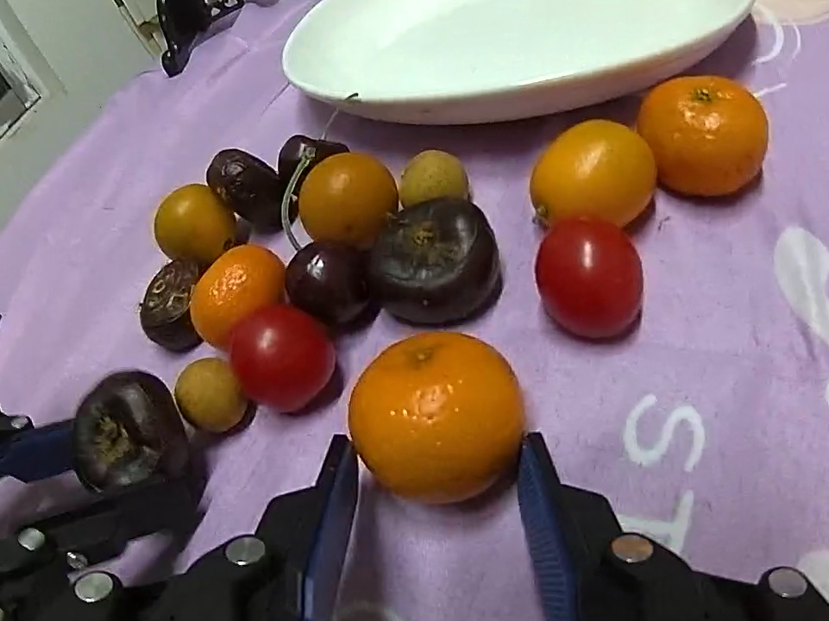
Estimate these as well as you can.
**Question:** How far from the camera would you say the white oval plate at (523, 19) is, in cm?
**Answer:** 26.6 centimetres.

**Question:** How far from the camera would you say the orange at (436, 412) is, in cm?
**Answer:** 11.0 centimetres.

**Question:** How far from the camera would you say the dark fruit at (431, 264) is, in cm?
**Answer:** 15.4 centimetres.

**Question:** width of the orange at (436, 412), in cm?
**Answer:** 3.9 centimetres.

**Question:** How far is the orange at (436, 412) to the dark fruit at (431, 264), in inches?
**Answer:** 2.2 inches.

